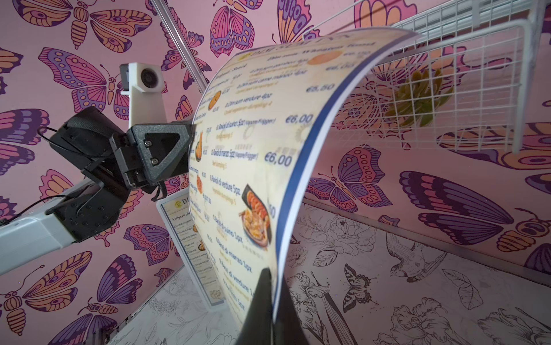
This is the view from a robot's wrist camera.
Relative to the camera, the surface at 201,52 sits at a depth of 66.5 centimetres.
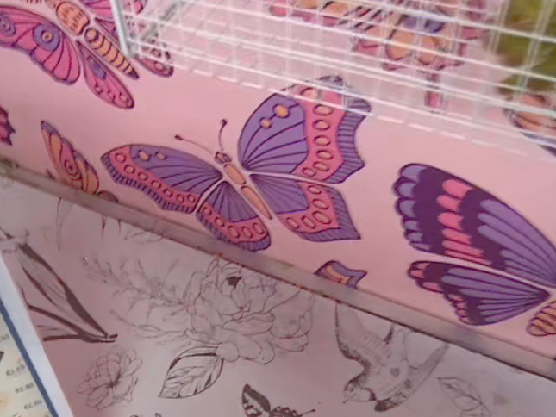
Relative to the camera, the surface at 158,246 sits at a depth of 64.6 centimetres.
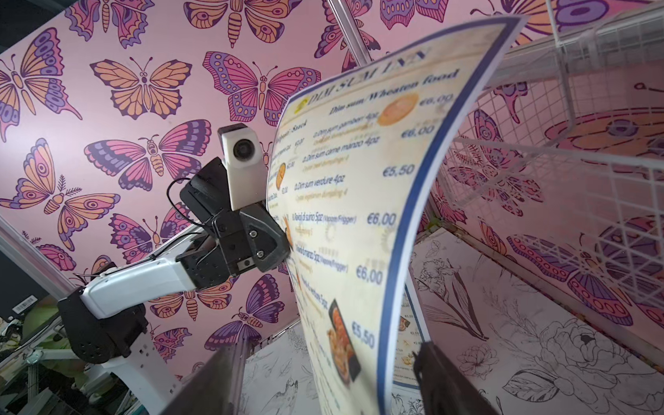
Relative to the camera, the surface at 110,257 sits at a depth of 75.0 centimetres.
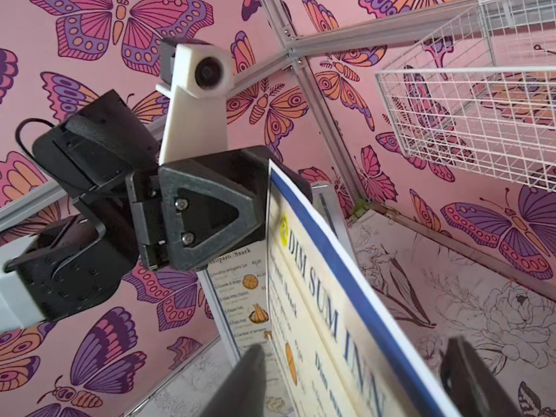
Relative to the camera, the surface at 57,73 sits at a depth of 69.0 centimetres.
